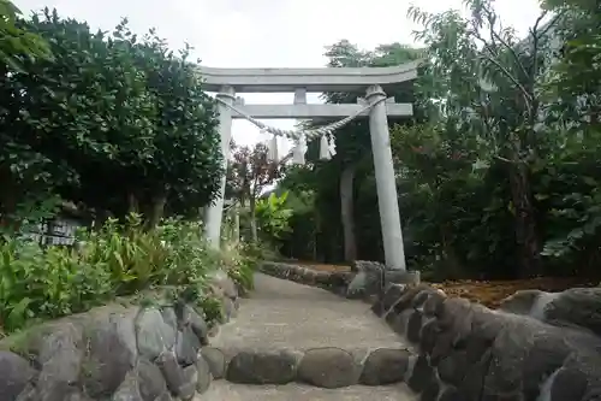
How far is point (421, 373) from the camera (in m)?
3.26
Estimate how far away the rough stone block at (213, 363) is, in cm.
344.9
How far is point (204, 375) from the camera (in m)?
3.28
